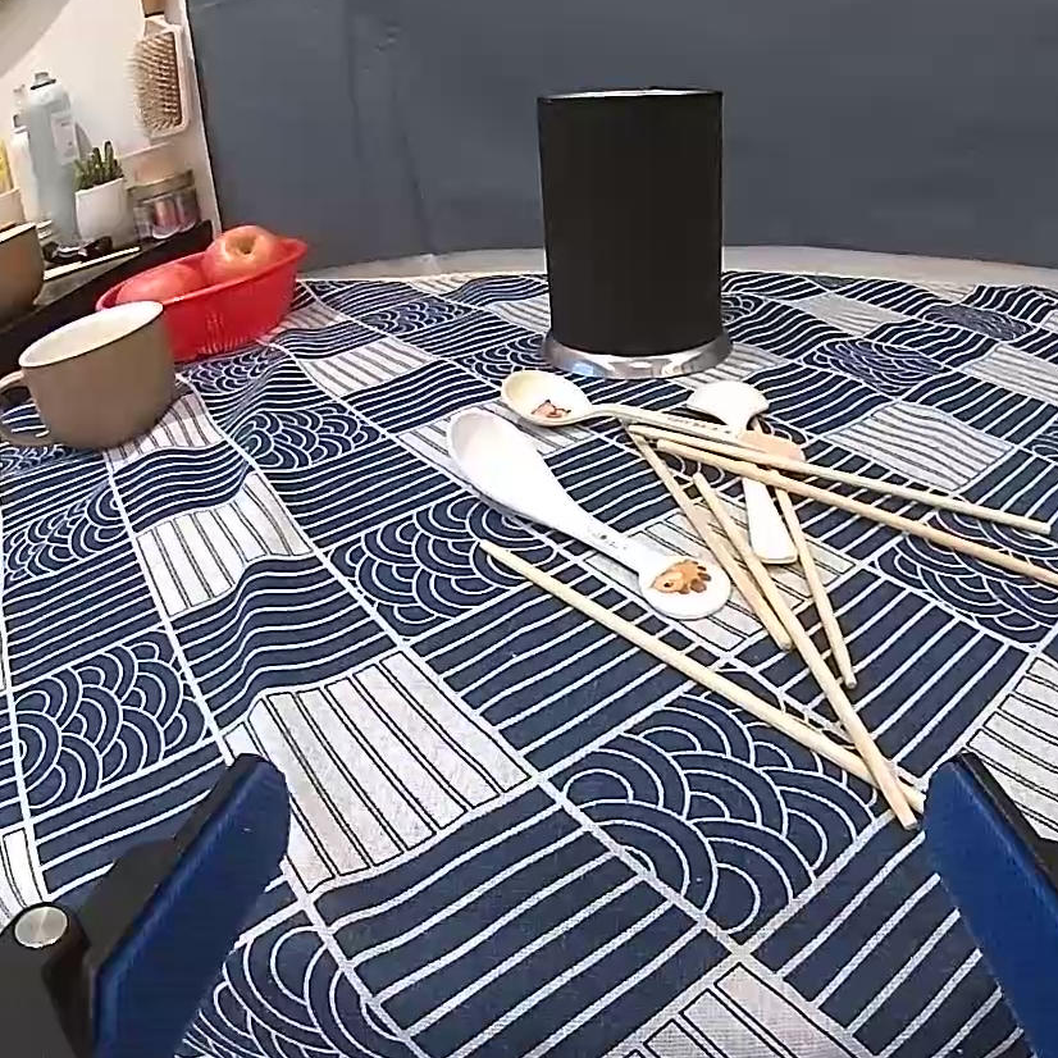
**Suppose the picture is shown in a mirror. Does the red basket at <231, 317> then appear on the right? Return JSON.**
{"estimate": "yes"}

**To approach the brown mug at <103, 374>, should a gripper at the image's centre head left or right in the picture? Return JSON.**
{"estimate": "left"}

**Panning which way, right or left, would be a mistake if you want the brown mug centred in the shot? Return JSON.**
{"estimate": "right"}

